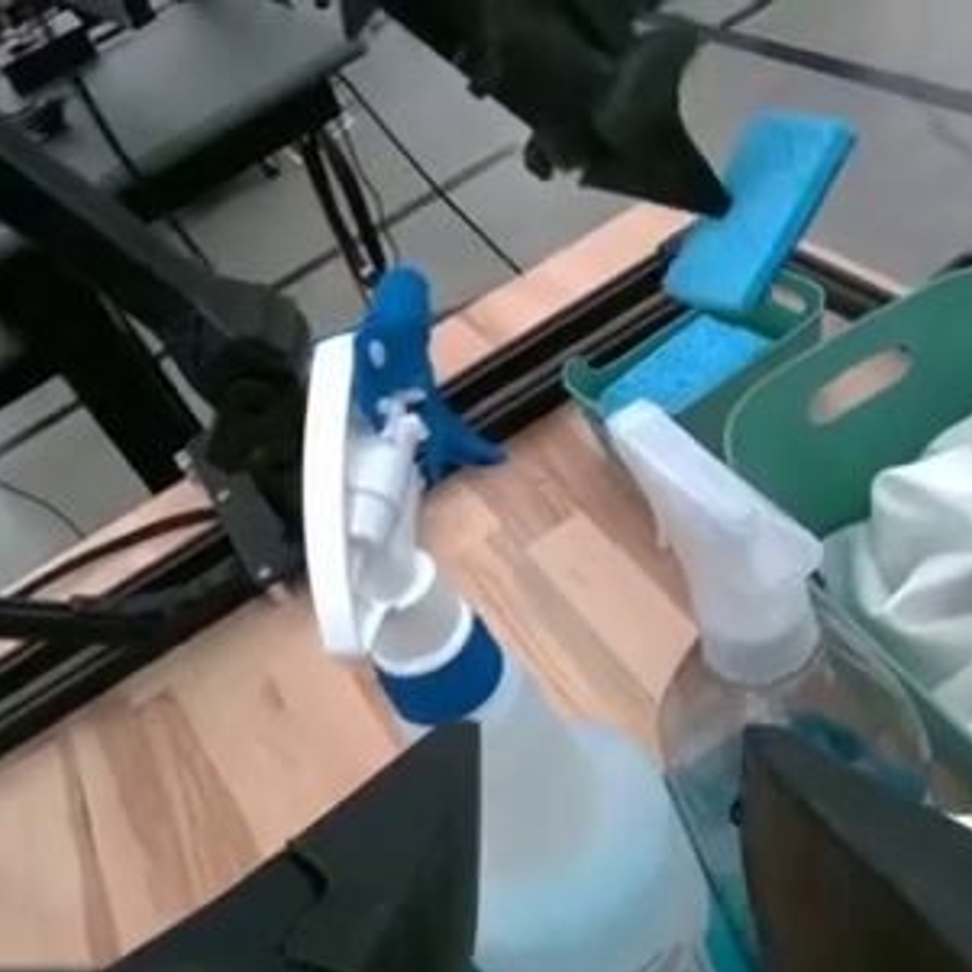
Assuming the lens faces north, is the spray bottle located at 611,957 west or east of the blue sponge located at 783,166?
West.
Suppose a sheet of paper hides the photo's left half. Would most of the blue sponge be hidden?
No.
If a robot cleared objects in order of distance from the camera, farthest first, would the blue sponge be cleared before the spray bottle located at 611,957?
Yes.
